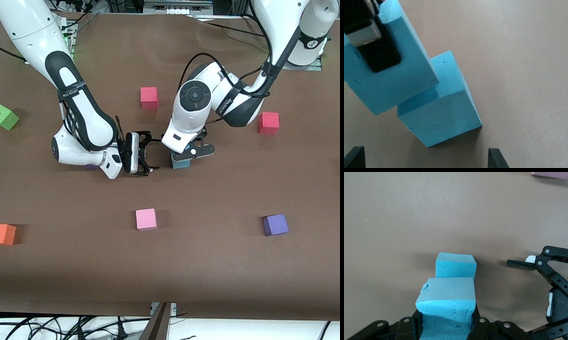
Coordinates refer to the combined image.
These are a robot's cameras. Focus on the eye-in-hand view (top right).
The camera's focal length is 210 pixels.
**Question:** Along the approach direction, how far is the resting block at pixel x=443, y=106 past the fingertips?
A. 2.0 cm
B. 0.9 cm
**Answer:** A

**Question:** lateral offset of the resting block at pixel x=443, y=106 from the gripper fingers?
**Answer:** 1.2 cm right

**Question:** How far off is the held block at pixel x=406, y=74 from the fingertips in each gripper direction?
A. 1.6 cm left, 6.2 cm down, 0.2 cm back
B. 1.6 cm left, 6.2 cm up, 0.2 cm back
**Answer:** B

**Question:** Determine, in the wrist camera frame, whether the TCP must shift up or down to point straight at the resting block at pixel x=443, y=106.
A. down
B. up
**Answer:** B

